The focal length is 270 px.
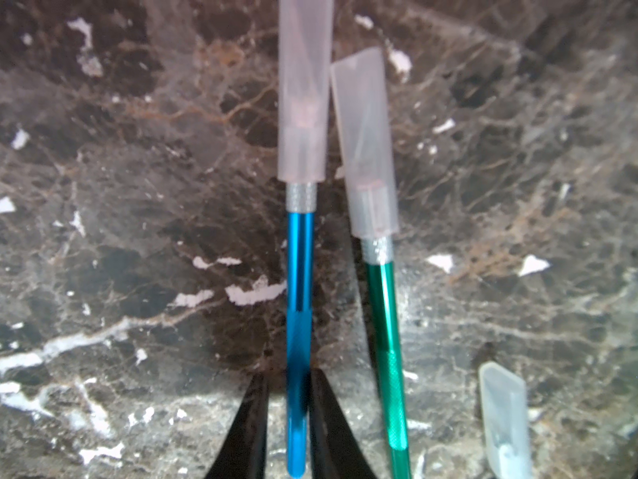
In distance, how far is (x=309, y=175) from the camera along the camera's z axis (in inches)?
2.72

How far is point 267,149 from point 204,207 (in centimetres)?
2.5

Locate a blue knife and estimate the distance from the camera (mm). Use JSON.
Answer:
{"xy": [299, 289], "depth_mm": 79}

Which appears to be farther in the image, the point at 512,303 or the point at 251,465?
the point at 512,303

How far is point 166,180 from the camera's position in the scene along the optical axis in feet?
0.237

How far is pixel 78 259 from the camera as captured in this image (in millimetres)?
76

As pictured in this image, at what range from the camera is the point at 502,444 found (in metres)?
0.101

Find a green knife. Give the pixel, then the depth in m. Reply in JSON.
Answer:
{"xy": [386, 352], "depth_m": 0.087}

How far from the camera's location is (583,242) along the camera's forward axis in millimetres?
91

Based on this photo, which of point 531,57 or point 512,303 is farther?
point 512,303

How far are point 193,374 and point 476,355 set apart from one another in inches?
3.89

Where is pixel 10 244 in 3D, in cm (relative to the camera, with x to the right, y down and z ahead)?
(-9.6, 0.1, 7.2)

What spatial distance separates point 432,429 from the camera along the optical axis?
0.356 ft

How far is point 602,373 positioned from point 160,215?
0.156 m

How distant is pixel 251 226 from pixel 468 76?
0.069 metres

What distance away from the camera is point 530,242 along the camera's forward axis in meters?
0.089

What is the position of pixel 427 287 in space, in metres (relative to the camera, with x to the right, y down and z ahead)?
(0.033, 0.014, 0.090)

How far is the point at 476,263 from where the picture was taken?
0.090m
